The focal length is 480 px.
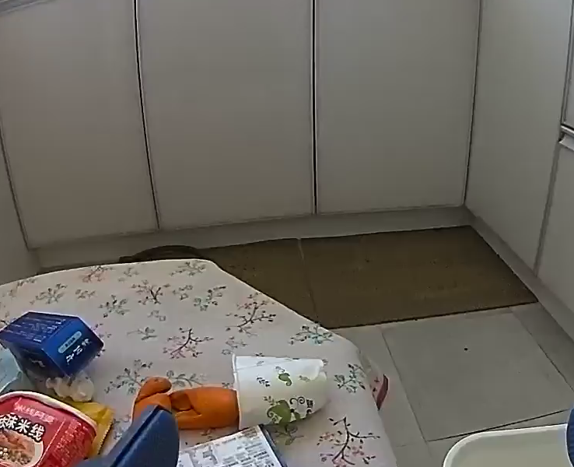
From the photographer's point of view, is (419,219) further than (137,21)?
Yes

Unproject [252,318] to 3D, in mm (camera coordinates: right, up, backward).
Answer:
(-41, -97, -546)

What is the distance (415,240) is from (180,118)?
0.668m

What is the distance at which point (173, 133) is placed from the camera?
1.098m

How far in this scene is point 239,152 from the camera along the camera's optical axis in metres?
1.131

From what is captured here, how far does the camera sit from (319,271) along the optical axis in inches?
44.58

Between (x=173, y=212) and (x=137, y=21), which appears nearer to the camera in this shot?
(x=137, y=21)

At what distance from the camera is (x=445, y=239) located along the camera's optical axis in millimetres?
1220

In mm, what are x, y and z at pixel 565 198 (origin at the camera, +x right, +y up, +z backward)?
(493, 71, -754)

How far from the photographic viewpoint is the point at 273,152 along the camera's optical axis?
1138mm

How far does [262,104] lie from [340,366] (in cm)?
76.8

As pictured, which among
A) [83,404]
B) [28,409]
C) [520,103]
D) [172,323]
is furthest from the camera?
[520,103]

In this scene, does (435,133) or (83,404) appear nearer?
(83,404)

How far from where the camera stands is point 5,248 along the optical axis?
3.508 feet

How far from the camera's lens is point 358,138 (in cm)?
113.7

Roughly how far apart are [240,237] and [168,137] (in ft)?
1.059

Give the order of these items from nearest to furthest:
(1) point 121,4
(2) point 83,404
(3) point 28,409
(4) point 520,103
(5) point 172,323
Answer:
(3) point 28,409
(2) point 83,404
(5) point 172,323
(4) point 520,103
(1) point 121,4

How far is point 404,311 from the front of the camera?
3.163 feet

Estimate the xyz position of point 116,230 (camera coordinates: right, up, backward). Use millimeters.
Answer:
(-446, 13, -1197)

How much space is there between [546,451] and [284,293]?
0.747 meters

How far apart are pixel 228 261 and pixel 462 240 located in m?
0.613

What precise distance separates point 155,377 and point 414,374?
1.713ft

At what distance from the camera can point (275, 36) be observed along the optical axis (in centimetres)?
101.9
